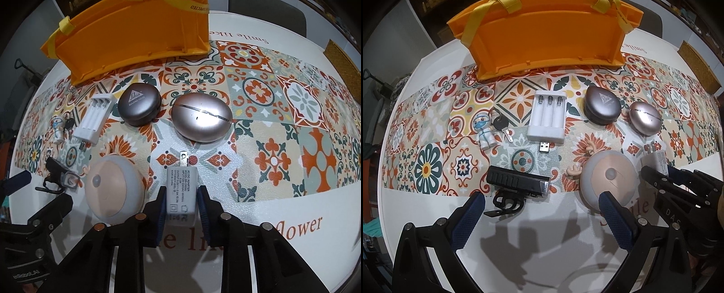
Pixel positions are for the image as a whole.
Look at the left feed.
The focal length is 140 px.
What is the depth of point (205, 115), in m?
0.124
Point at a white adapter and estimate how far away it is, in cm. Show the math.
Pixel: (180, 198)
Edge pixels: (166, 188), (196, 189)
Size in pixels = sqrt((196 - 166)**2 + (189 - 188)**2) = 30 px
Real size ~ 2.2 cm
Depth = focal length * real size / size in pixels = 140 * 2.2 / 30 = 10.3 cm
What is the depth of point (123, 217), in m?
0.109
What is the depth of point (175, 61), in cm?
19.2
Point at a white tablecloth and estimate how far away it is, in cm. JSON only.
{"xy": [282, 202], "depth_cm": 11.7}
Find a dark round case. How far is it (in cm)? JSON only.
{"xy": [139, 106], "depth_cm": 13.9}
